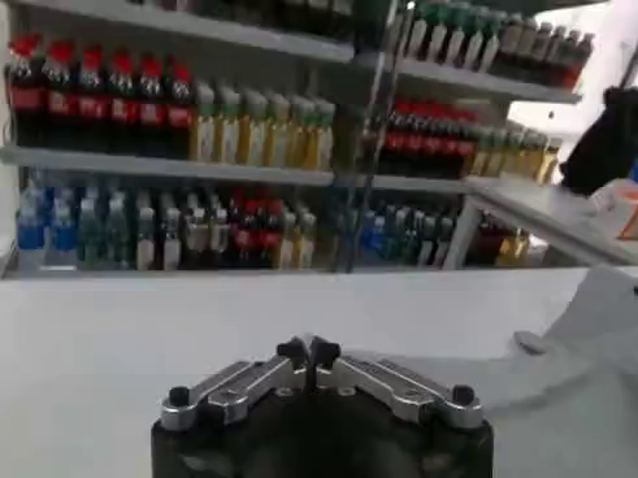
the spot at pixel <194, 372> camera depth (m): 0.33
the spot at pixel <390, 22> camera distance (m): 1.11
the spot at pixel <40, 196> camera depth (m): 1.12
